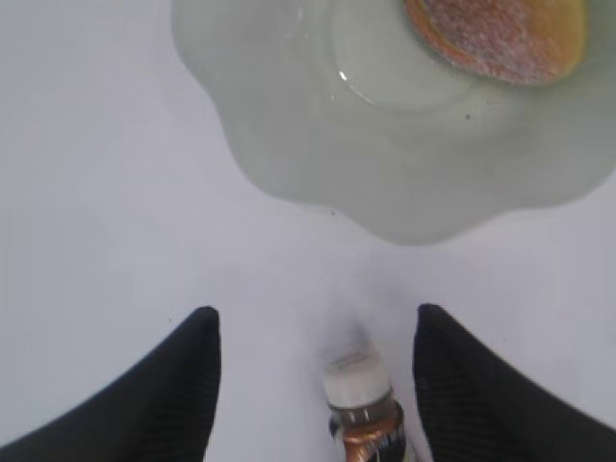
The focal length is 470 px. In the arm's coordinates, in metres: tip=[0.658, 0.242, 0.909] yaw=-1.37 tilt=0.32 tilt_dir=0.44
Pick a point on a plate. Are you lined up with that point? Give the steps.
Plate: pixel (345, 117)
Where the gripper would land: (333, 257)
Offset right in the picture ≈ 0.005 m
Offset up in the picture ≈ 0.076 m
Picture right, in the arm's axes = (cos(yaw), sin(yaw)) = (cos(-1.37), sin(-1.37)) = (0.199, -0.980)
Picture up, in the arm's axes = (-sin(yaw), cos(yaw)) = (0.980, 0.199)
Move = offset right × picture right + offset up × picture up = 0.005 × (0.199, -0.980) + 0.076 × (0.980, 0.199) = (0.075, 0.010) m
Target = tip + move = (0.658, 0.242) + (0.075, 0.010) = (0.733, 0.252) m
Length of the move = √(0.075² + 0.010²) = 0.076 m
Lined up (within 0.02 m)? 0.076 ≥ 0.02, so no
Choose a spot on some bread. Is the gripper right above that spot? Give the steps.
Bread: pixel (526, 42)
Where the gripper would land: (333, 257)
Offset right in the picture ≈ 0.080 m
Offset up in the picture ≈ 0.099 m
Picture right, in the arm's axes = (cos(yaw), sin(yaw)) = (cos(-1.37), sin(-1.37)) = (0.199, -0.980)
Picture up, in the arm's axes = (-sin(yaw), cos(yaw)) = (0.980, 0.199)
Move = offset right × picture right + offset up × picture up = 0.080 × (0.199, -0.980) + 0.099 × (0.980, 0.199) = (0.113, -0.059) m
Target = tip + move = (0.658, 0.242) + (0.113, -0.059) = (0.771, 0.183) m
Length of the move = √(0.113² + (-0.059)²) = 0.127 m
Lined up (within 0.02 m)? 0.127 ≥ 0.02, so no
